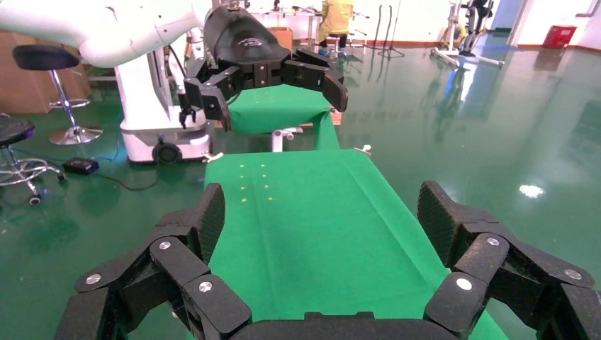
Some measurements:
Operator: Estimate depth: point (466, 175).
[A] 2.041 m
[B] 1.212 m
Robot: A
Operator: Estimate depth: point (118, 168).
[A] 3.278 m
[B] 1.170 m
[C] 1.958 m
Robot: C
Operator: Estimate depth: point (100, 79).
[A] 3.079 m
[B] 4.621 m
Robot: A
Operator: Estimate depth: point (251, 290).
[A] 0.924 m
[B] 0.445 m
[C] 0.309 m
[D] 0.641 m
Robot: D
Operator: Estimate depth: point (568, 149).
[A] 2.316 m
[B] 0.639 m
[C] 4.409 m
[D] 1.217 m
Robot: A
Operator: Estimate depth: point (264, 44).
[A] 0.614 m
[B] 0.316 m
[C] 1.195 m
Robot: B
